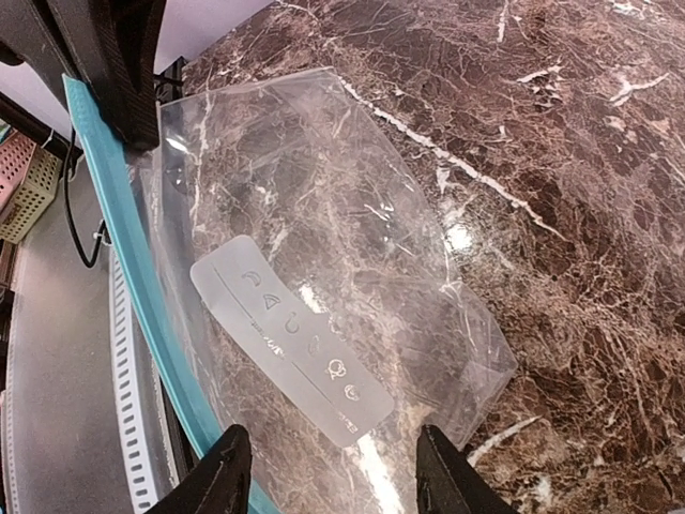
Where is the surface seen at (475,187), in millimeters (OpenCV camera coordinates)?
(89, -43, 213)

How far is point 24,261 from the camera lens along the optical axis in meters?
0.552

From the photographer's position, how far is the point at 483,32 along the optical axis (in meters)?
0.262

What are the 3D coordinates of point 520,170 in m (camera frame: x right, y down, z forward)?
(0.117, -0.054, 0.203)

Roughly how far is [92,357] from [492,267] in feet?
1.244

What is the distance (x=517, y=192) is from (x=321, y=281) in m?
0.135

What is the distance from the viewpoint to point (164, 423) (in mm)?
246

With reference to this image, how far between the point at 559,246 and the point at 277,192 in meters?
0.207

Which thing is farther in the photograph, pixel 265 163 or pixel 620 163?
pixel 265 163

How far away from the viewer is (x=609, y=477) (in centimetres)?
12.0

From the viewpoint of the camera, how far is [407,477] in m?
0.166

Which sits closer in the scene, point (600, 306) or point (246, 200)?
point (600, 306)

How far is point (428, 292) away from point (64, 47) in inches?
7.73

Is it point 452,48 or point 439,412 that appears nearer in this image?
point 439,412

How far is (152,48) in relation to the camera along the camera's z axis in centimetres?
9.1

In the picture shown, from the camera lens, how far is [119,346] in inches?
11.98

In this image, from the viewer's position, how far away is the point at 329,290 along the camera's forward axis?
23.1cm

